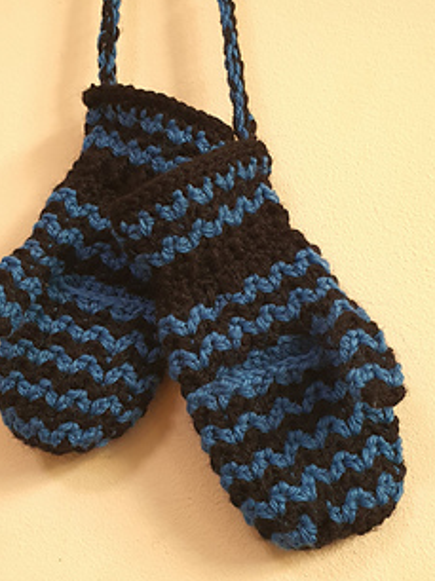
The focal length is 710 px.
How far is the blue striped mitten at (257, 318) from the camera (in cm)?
30.0
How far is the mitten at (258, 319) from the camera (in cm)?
30.0
